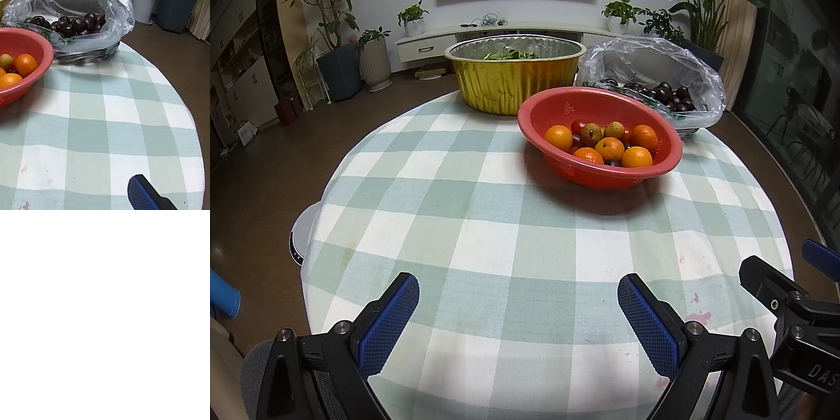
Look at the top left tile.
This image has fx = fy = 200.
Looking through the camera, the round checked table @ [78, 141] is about 0.24 m away.
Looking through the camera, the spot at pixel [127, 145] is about 0.26 m away.
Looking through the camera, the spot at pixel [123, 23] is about 0.30 m away.
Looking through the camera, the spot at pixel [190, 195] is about 0.22 m away.
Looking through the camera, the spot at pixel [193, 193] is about 0.23 m away.
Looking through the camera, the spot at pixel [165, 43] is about 1.78 m away.
